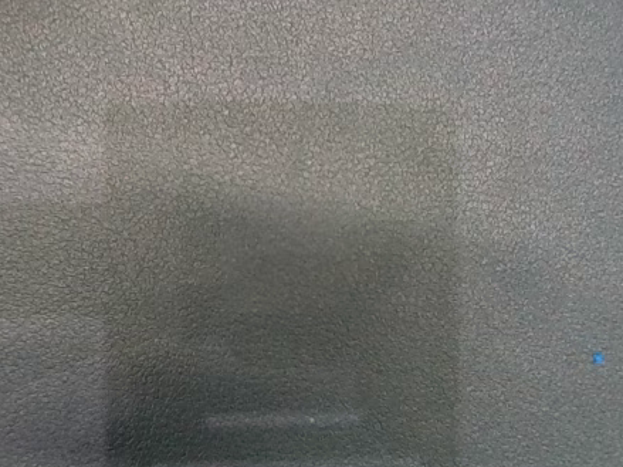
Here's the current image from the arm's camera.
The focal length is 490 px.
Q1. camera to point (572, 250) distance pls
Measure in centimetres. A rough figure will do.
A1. 8 cm

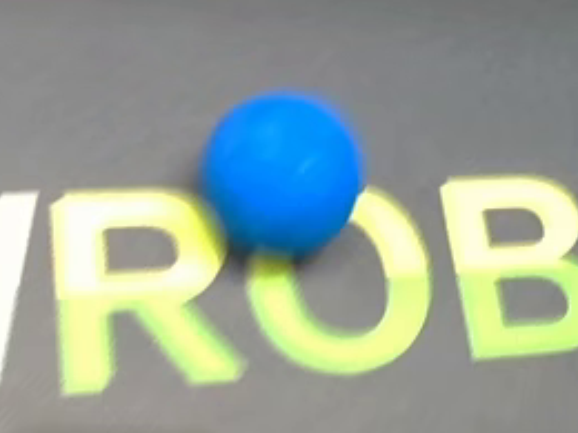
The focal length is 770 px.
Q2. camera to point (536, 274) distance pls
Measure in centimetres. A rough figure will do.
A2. 17 cm

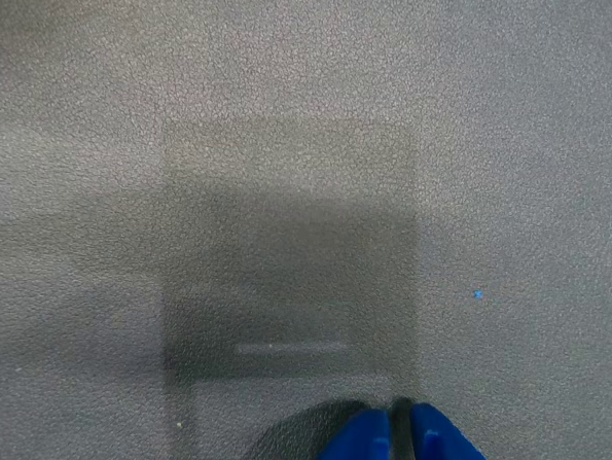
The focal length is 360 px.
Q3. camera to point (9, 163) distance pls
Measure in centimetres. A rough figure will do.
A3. 8 cm

